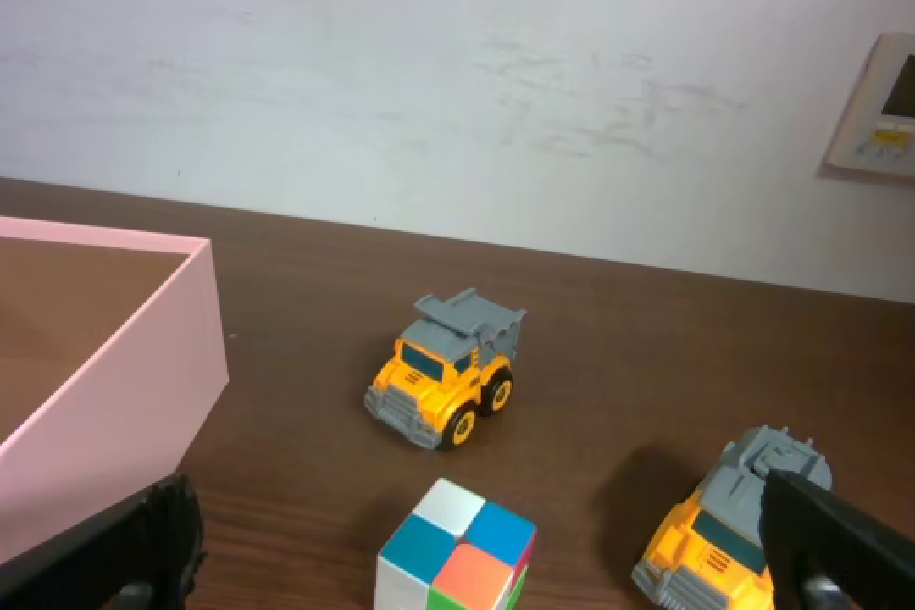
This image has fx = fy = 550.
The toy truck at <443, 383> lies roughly 0.224 meters from the fingertips.
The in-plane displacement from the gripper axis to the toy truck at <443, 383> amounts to 0.015 meters to the left and 0.103 meters down.
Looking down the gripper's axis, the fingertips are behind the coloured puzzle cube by 0.085 meters.
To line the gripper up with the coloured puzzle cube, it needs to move 0.005 meters to the left.
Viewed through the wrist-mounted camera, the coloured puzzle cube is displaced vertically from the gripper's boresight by 0.112 meters down.
